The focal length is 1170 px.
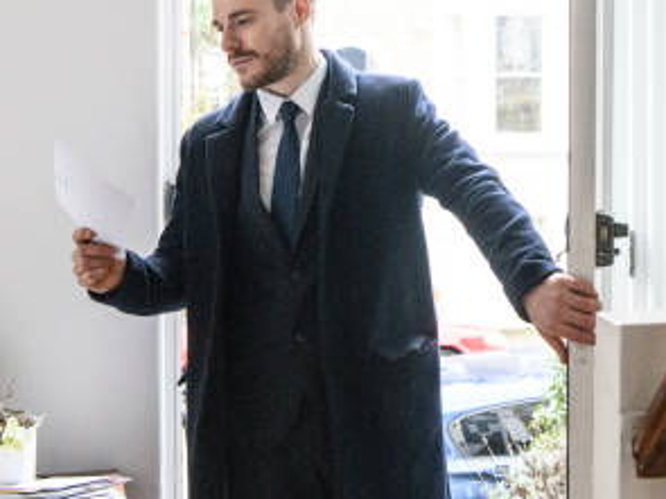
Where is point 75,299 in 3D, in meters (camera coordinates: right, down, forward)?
(-0.55, 0.10, 2.61)

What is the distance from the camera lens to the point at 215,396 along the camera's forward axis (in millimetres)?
2177

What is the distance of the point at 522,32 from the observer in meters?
2.79

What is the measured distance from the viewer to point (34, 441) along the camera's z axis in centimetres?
253

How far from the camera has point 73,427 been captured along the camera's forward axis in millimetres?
2637

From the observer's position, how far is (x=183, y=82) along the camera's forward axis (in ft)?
8.93

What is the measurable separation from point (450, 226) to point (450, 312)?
0.21 metres

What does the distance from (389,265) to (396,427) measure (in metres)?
0.29

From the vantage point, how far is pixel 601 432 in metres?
1.31

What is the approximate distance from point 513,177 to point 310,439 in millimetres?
980

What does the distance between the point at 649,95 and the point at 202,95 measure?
3.41 ft

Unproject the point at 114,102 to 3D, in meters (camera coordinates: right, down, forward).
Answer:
(-0.47, -0.32, 2.58)

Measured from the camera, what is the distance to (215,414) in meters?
2.18

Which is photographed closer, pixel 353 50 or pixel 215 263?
pixel 215 263

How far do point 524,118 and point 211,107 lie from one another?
2.44ft

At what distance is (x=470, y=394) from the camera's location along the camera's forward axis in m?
2.86

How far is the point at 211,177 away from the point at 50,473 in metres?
0.85

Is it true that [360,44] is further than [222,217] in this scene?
Yes

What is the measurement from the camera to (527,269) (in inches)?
67.8

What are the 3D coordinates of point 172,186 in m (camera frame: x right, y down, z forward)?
(-0.35, -0.14, 2.67)
